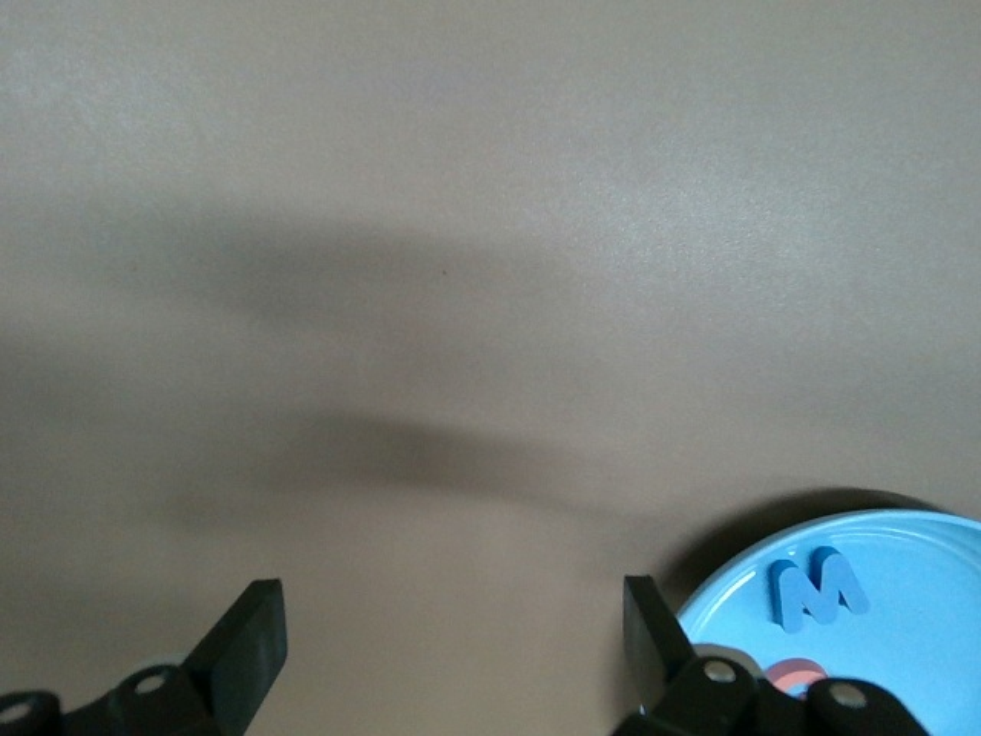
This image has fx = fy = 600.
Query: Is the blue M-shaped uppercase letter to the left of the tool center point of the end effector? (yes/no)
Result: No.
Query: Is the blue plate @ x=869, y=594 beyond a 0.42m straight-line reach from the fingertips of the gripper? (yes/no)
Result: No.
Query: If the gripper travels 0.06m the way it's pointing, do its fingertips pass the point level with the blue M-shaped uppercase letter? (yes/no)
Result: No.
